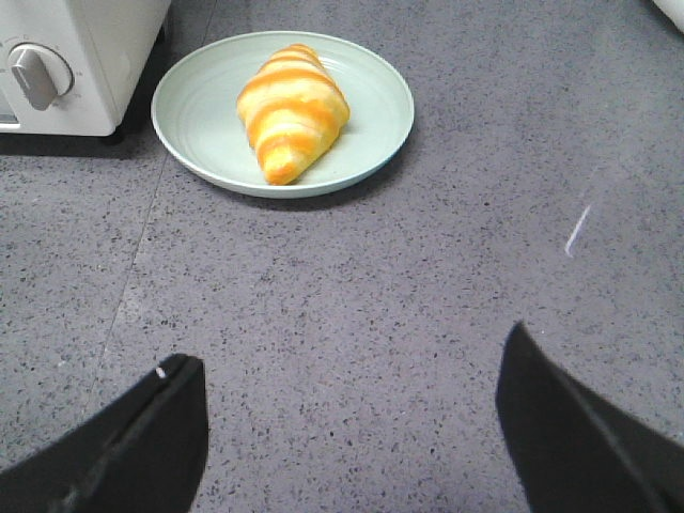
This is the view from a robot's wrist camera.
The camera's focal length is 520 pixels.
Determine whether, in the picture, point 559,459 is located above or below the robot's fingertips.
Below
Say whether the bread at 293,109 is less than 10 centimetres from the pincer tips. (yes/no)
No
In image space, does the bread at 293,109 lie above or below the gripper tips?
Above
